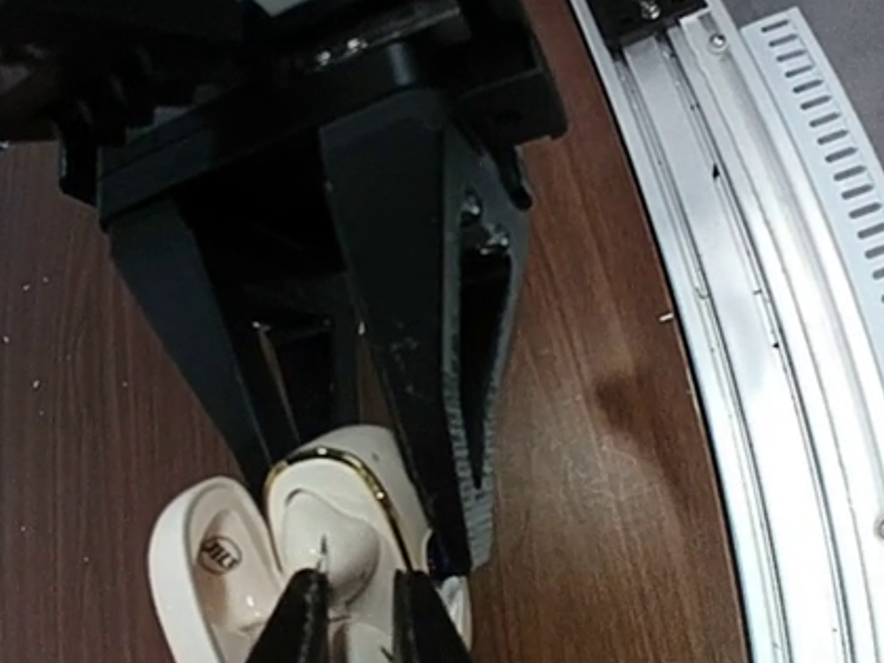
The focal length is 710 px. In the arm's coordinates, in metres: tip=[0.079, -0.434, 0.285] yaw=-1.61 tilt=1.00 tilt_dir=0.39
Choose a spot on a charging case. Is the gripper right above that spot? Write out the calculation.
Charging case: at (342, 516)
Where the gripper would land: (379, 600)
Offset right in the image ≈ -0.006 m
Offset up in the image ≈ 0.013 m
Image right, in the arm's axes = (cos(yaw), sin(yaw)) = (cos(-1.61), sin(-1.61)) = (-0.039, -0.999)
Image up, in the arm's axes = (-sin(yaw), cos(yaw)) = (0.999, -0.039)
Move = offset right * image right + offset up * image up = -0.006 * (-0.039, -0.999) + 0.013 * (0.999, -0.039) = (0.013, 0.005) m
New position = tip + move = (0.079, -0.434) + (0.013, 0.005) = (0.092, -0.429) m
Distance to move = sqrt(0.013^2 + 0.005^2) = 0.014 m
Lined up (within 0.02 m)? 0.014 < 0.02, so yes
